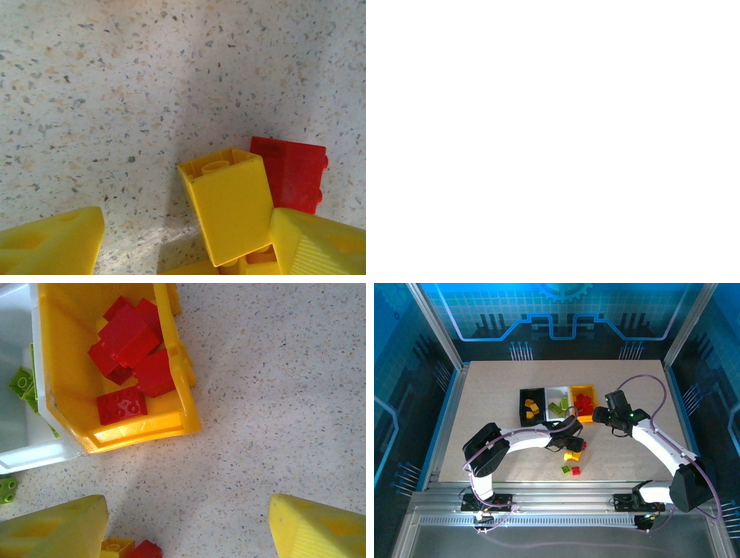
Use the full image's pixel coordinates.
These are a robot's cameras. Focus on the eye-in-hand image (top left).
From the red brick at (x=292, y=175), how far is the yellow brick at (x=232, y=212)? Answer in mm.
Looks like 30 mm.
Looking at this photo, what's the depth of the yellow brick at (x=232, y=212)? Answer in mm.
88 mm or so.
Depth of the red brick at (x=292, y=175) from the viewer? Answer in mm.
It's 93 mm away.
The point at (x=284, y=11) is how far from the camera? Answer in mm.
It's about 120 mm away.
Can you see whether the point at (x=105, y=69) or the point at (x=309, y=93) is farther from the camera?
the point at (x=309, y=93)
